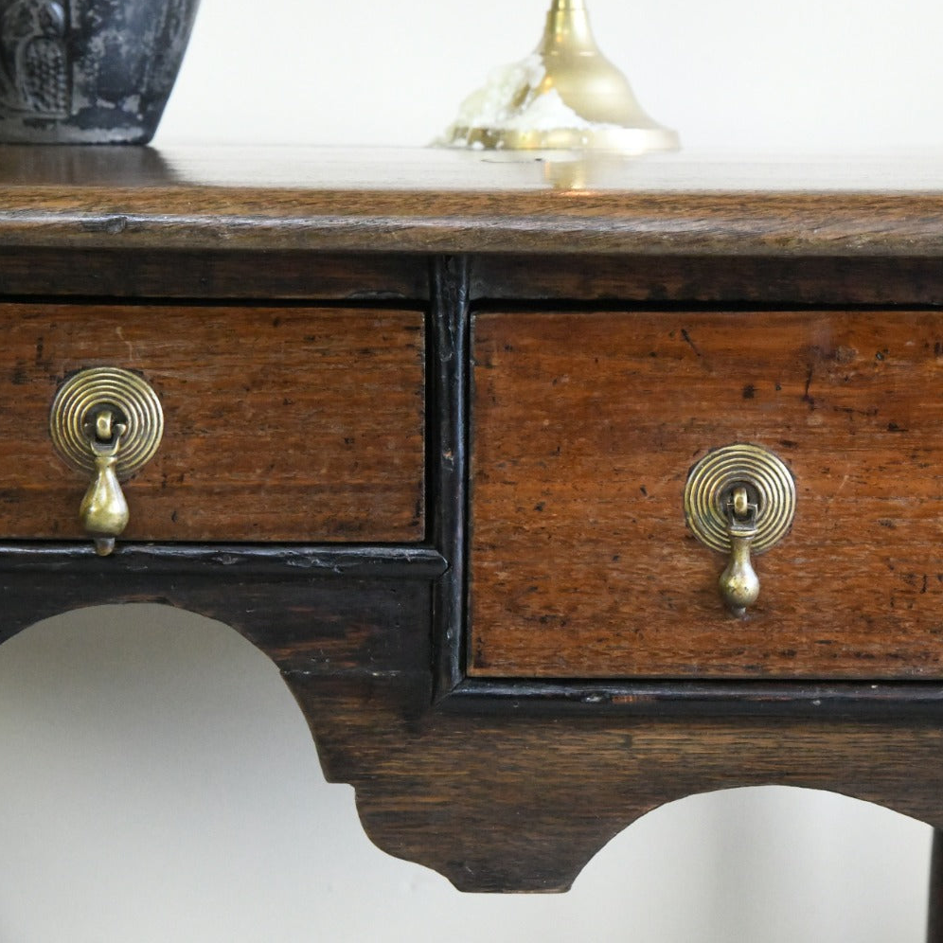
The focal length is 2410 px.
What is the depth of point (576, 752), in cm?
92.8
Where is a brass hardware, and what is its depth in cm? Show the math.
Position in the image: (105, 442)
Endpoints: (104, 556), (107, 368)
Span in pixels = sqrt((107 - 104)^2 + (556 - 368)^2) = 188 px
True span: about 7.0 cm
Distance = focal length * true span / span in pixels = 2410 * 7.0 / 188 = 89.7 cm
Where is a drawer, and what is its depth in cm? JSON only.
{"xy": [840, 445], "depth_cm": 89.9}
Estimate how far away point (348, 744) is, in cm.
92.5
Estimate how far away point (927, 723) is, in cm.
92.2
